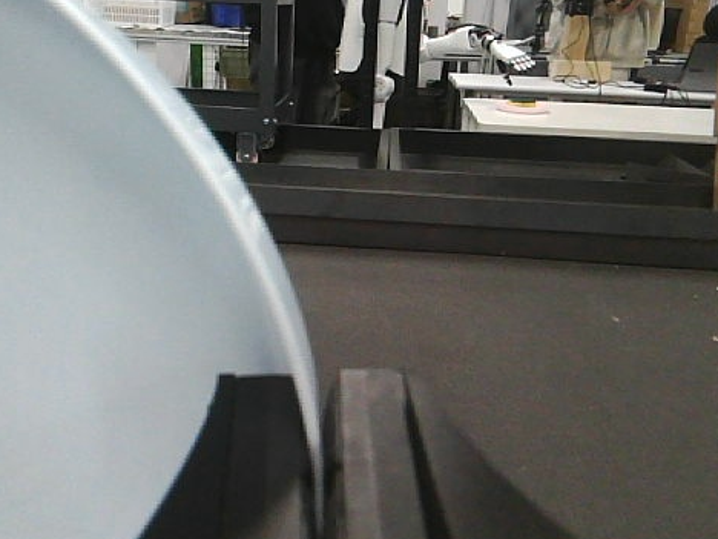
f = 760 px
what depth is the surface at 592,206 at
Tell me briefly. I'd say 102.2 centimetres.
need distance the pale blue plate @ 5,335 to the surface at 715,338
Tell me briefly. roughly 82.9 centimetres
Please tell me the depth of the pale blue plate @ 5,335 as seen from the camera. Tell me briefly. Estimated at 14.6 centimetres.
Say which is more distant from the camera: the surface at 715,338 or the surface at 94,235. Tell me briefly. The surface at 715,338 lies farther out.
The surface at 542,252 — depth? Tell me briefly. It's about 105.2 centimetres away.
